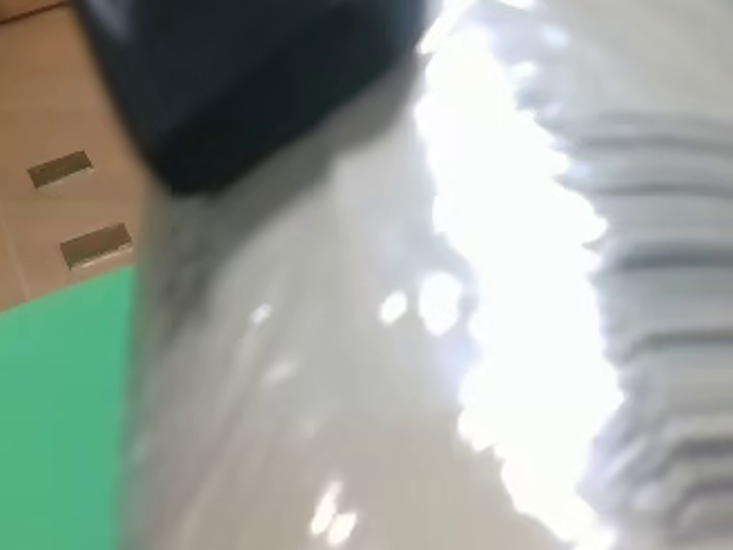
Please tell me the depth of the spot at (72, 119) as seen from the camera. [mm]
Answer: Its depth is about 1861mm.
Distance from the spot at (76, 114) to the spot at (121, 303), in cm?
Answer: I get 121cm.
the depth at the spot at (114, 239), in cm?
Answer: Maybe 156cm.
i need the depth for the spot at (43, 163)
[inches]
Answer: Roughly 69in.
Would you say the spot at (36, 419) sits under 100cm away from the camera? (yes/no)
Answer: Yes
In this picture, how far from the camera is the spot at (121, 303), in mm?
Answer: Roughly 713mm from the viewpoint.
